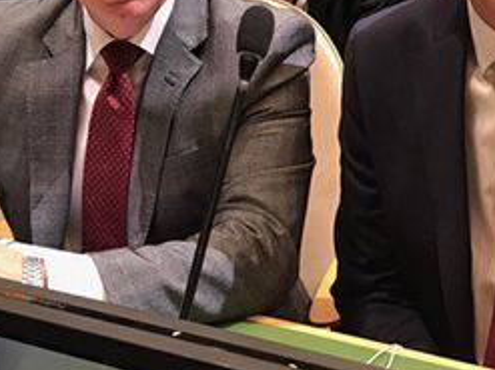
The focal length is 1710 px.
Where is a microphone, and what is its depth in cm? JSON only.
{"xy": [245, 69], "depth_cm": 154.6}
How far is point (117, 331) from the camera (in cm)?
107.8
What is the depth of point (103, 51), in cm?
180.8
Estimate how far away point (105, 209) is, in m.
1.774
